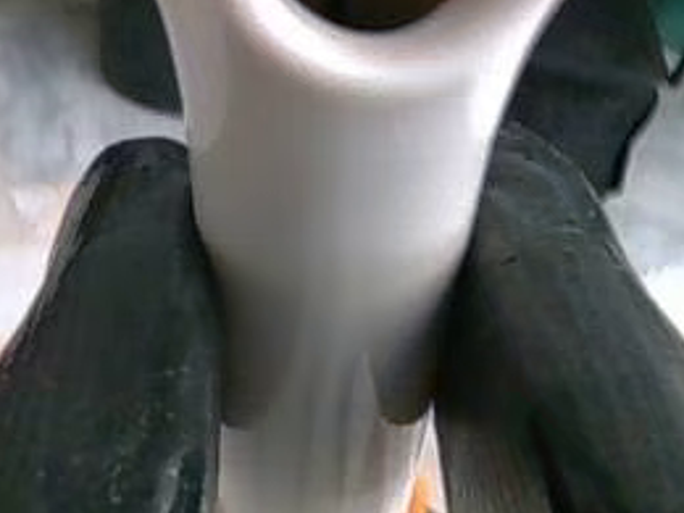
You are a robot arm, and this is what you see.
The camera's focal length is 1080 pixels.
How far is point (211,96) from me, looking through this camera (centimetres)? About 6.7 cm.
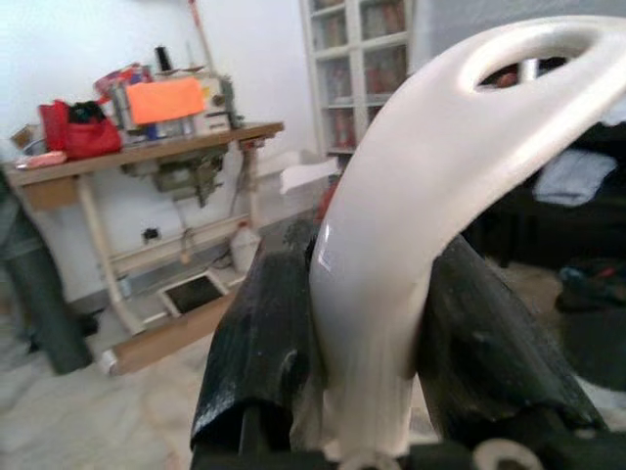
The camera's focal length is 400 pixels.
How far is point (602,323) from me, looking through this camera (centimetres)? About 90.9 cm.
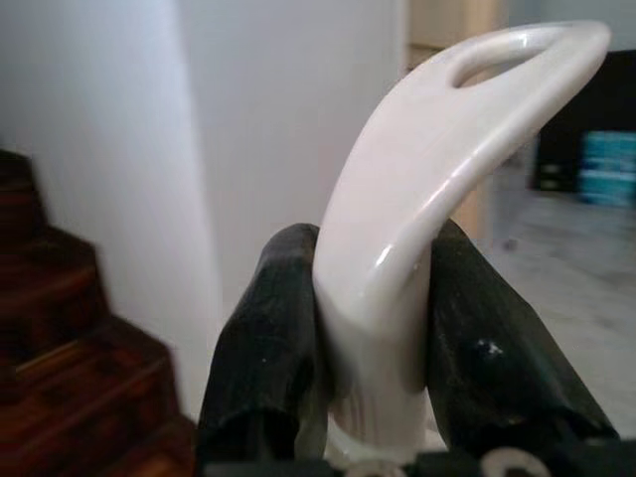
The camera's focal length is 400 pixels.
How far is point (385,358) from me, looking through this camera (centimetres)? About 6.5 cm.
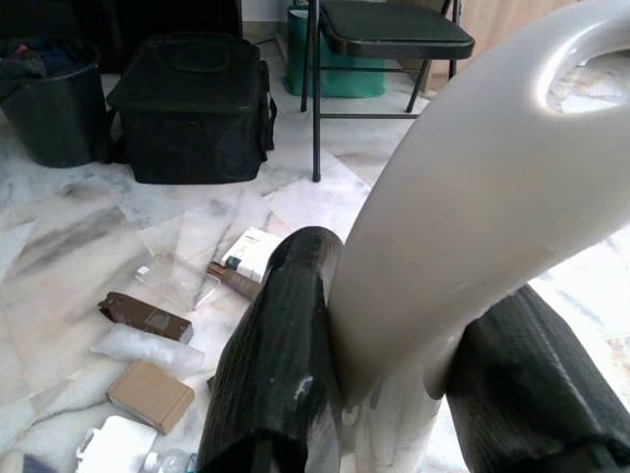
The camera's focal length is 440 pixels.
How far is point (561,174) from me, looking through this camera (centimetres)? About 7.1 cm.
